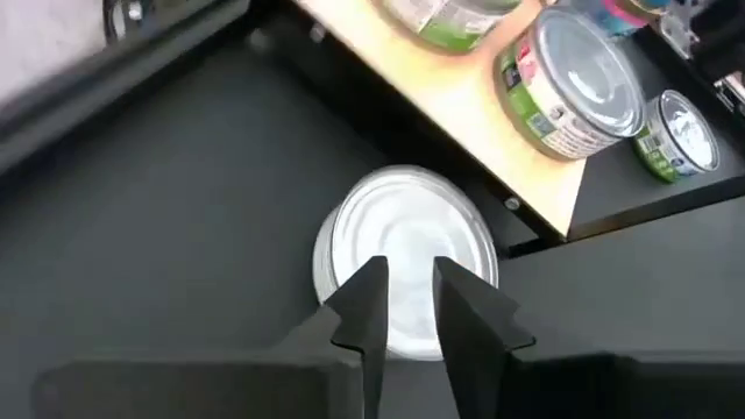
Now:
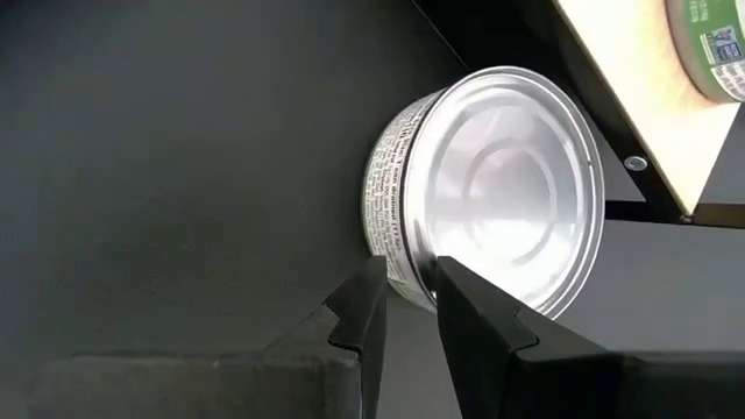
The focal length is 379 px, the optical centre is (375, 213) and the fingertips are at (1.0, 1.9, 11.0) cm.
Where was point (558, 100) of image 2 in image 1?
[435, 182]
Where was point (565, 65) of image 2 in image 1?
[446, 152]
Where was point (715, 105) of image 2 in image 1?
[563, 163]
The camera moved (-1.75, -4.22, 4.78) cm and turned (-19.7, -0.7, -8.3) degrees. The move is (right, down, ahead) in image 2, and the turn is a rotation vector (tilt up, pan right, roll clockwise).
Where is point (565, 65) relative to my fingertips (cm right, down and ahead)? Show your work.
Same point in image 1: (446, 152)
Lens distortion: small
With the camera's turn undone = (446, 152) rotated by (19.7, 0.7, 8.3) degrees = (479, 18)
Shift in x = 479 - 565 = -86 px
Pixels from centre = 479 - 375 = 104 px
Depth = (focal length * move right - pixels from centre * move ahead) / shift = (379 * (-1.75) - 104 * 4.78) / (-86) = (-663.25 - 497.12) / (-86) = -1160.37 / (-86) = 13.5 cm
Right of the camera = (x - centre x) * depth / focal length = (565 - 375) * 13.5 / 379 = 6.8 cm
Down from the camera = (y - centre y) * depth / focal length = (65 - 213) * 13.5 / 379 = -5.3 cm
From the fingertips = (right, down, depth) - fingertips = (6.8, -5.3, 13.5) - (1.0, 1.9, 11.0) = (5.8, -7.2, 2.5) cm
Between the fingers? no
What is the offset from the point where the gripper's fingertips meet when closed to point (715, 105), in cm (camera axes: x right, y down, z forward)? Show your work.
Same point in image 1: (563, 163)
Lens distortion: small
With the camera's turn undone = (563, 163) rotated by (19.7, 0.7, 8.3) degrees = (604, 51)
Shift in x = 604 - 715 = -111 px
Pixels from centre = 604 - 375 = 229 px
Depth = (focal length * move right - pixels from centre * move ahead) / shift = (379 * (-1.75) - 229 * 4.78) / (-111) = (-663.25 - 1094.62) / (-111) = -1757.87 / (-111) = 15.8 cm
Right of the camera: about 14.4 cm
Down from the camera: about -4.6 cm
From the fingertips = (right, down, depth) - fingertips = (14.4, -4.6, 15.8) - (1.0, 1.9, 11.0) = (13.4, -6.5, 4.8) cm
Between the fingers? no
